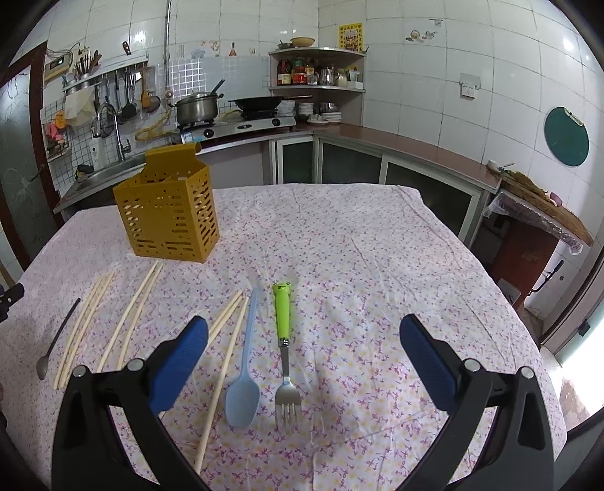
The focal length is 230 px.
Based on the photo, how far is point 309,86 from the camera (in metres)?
1.408

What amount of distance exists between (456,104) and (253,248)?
1.555m

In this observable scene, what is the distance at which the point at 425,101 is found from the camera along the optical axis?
1187mm

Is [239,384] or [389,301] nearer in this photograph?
[239,384]

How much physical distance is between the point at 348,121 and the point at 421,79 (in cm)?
76.7

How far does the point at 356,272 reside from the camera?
321mm

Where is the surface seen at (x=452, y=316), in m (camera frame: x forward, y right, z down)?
(0.251, 0.197, 0.089)

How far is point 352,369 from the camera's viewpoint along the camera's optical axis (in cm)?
20.6

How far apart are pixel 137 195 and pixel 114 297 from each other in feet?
0.516

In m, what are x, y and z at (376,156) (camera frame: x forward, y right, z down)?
(1.110, 0.385, -0.480)

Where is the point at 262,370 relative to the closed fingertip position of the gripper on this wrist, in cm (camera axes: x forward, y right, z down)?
(7.9, -4.1, 8.6)

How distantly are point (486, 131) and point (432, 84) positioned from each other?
47.4 cm

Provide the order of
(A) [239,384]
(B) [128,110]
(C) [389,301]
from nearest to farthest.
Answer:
(A) [239,384], (C) [389,301], (B) [128,110]

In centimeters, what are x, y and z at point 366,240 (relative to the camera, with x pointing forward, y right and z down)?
(38.0, 10.7, -1.4)

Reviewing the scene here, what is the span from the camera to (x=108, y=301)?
252 millimetres

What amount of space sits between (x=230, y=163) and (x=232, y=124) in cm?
22.1

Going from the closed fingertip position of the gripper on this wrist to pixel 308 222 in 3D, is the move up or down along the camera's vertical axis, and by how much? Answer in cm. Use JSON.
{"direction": "up", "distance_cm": 8.4}

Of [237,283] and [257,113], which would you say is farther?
[257,113]

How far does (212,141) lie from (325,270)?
1.064 metres

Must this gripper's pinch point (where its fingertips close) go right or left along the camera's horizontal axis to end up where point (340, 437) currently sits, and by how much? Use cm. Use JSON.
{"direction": "right", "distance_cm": 3.1}

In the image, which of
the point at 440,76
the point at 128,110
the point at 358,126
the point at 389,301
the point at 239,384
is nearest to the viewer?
the point at 239,384

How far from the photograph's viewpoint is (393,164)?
1.042 m

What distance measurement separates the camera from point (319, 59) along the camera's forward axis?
1455 mm

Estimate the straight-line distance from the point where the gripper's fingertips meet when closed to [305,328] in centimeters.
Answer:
12.9

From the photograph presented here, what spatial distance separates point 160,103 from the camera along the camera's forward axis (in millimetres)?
1089

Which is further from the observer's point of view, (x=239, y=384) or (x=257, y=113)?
(x=257, y=113)

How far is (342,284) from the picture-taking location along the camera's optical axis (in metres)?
0.300
